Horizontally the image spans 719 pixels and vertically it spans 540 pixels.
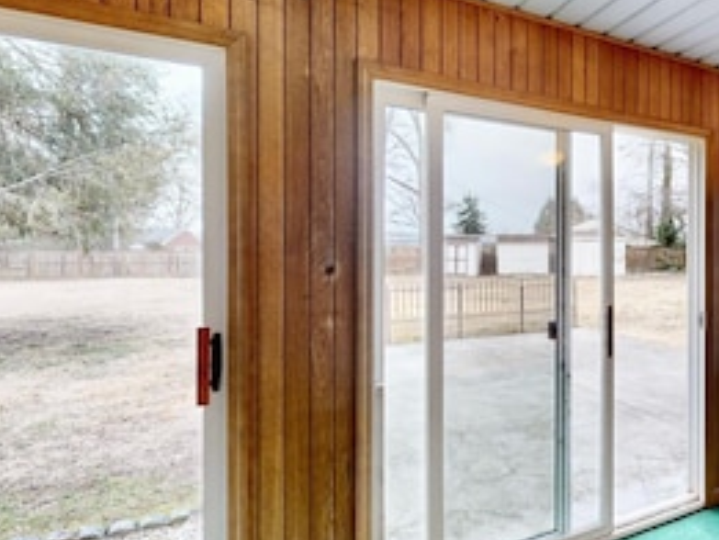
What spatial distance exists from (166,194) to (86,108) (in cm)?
33

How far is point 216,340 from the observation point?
2.08 m

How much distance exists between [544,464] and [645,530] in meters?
0.73

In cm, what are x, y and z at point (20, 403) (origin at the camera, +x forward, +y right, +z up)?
(205, -91, -39)

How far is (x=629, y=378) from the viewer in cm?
268

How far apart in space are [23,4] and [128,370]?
110cm

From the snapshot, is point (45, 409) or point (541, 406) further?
point (541, 406)

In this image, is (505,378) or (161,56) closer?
(161,56)

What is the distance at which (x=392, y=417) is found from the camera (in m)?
2.33

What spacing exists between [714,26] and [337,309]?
6.84 ft

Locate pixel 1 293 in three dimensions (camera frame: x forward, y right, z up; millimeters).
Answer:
(2015, -947, -62)

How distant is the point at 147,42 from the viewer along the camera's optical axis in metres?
2.03

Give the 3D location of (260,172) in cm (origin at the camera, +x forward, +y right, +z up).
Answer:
(210, -28, 33)

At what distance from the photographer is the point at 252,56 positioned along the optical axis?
2085 mm

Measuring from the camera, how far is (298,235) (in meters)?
2.14

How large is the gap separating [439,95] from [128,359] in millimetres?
1433

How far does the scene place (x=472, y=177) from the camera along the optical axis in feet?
7.80

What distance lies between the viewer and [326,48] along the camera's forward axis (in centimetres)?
216

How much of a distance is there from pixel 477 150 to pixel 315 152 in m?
0.69

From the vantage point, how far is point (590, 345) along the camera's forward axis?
8.37 feet

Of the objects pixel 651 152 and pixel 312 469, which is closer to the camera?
pixel 312 469
